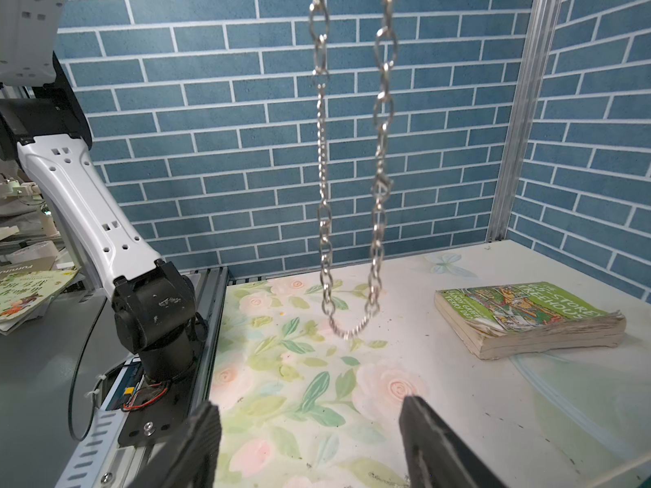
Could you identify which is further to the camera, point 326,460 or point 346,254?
point 346,254

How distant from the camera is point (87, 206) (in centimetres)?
28.5

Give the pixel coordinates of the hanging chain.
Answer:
(324,219)

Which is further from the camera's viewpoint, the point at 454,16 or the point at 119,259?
the point at 454,16

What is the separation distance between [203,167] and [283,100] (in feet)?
0.68

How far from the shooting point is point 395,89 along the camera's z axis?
1.962 ft

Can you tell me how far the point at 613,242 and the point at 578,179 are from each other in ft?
0.42

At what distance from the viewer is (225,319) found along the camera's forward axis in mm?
480

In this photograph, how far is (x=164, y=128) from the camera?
514mm

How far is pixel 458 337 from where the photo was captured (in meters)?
0.44

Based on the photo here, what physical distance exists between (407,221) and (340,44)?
39.4 cm

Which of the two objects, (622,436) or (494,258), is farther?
(494,258)

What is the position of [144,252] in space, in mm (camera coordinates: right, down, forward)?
(-215, 10, 306)

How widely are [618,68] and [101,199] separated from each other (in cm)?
82.3

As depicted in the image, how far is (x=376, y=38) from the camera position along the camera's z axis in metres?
0.55

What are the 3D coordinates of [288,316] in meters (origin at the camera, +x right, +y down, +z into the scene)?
(-0.068, 0.122, 0.481)

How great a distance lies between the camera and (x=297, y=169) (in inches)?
23.79

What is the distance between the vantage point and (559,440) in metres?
0.30
